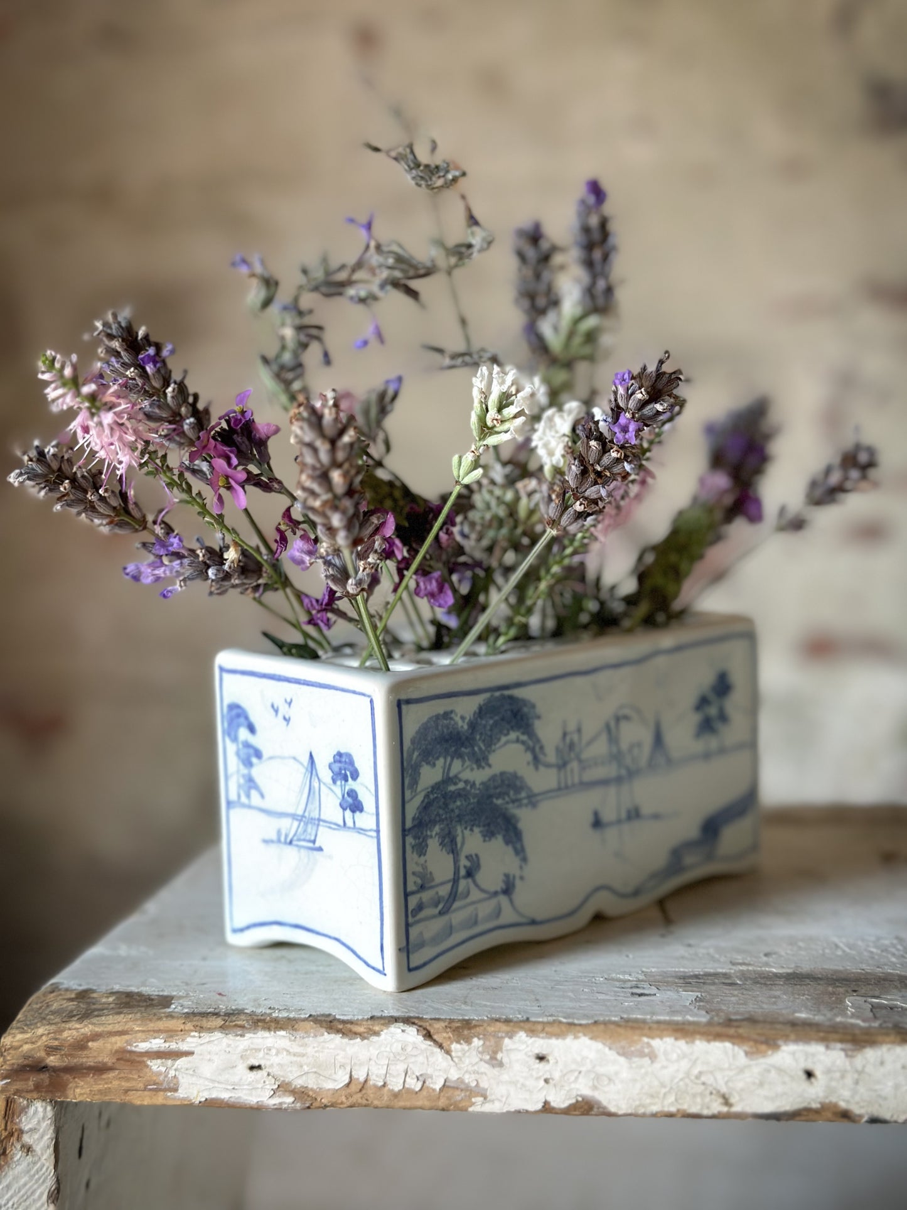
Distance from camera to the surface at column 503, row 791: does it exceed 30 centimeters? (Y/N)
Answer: Y
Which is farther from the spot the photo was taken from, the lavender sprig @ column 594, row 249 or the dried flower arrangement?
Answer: the lavender sprig
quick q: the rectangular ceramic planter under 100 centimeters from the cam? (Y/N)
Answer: Y
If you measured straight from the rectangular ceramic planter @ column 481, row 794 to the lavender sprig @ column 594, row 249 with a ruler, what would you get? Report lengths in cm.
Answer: 16 centimeters
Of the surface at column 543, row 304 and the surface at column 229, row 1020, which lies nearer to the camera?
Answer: the surface at column 229, row 1020
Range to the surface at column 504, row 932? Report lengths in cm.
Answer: 45 centimeters
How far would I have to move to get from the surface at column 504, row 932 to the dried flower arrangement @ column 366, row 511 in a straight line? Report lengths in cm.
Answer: 11 centimeters
